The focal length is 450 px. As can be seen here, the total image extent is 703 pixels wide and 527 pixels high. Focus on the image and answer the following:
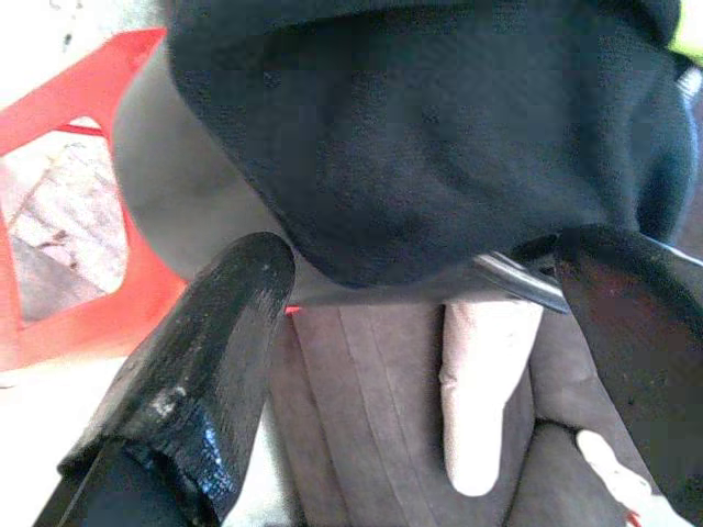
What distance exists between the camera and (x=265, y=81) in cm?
8.7

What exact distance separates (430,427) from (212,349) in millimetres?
687

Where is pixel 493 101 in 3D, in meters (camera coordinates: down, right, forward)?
(-0.031, 0.028, 0.088)

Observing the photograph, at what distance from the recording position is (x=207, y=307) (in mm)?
68

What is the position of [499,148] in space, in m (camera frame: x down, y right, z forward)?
(-0.023, 0.030, 0.092)

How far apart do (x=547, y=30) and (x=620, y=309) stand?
2.15 inches

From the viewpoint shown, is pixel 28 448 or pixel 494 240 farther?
pixel 28 448

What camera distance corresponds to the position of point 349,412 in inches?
27.75

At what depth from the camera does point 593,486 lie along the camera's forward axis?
934 millimetres

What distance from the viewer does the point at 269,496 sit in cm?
95.7

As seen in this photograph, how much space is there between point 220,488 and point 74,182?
0.790 meters

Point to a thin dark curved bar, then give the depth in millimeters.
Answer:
(513,279), 109 millimeters

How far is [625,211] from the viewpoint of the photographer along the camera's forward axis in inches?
3.92

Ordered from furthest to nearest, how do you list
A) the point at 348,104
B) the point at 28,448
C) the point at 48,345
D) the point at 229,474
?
the point at 28,448, the point at 48,345, the point at 348,104, the point at 229,474

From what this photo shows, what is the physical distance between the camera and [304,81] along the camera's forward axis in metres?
0.087

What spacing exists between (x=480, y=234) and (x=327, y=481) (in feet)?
2.652

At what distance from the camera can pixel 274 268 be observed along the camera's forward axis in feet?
0.283

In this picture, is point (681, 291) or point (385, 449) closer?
point (681, 291)
